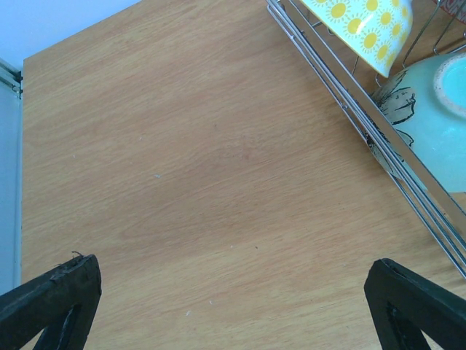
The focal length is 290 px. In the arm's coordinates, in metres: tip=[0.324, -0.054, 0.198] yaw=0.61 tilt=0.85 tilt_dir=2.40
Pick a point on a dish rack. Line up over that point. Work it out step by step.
Dish rack: at (361, 113)
Spot straight below the gripper: (282, 279)
Gap right in the picture ≈ 0.072 m
Gap up in the picture ≈ 0.117 m
Picture right, in the arm's axes = (cos(yaw), sin(yaw)) = (cos(0.61), sin(0.61)) = (0.820, 0.573)
Picture up, in the arm's axes = (-sin(yaw), cos(yaw)) = (-0.573, 0.820)
Move = gap right × picture right + gap up × picture up = 0.072 × (0.820, 0.573) + 0.117 × (-0.573, 0.820) = (-0.008, 0.137) m
Target = tip + move = (0.324, -0.054) + (-0.008, 0.137) = (0.316, 0.083) m
Length of the move = √((-0.008)² + 0.137²) = 0.137 m
Lined up already (within 0.02 m)? 0.137 ≥ 0.02, so no
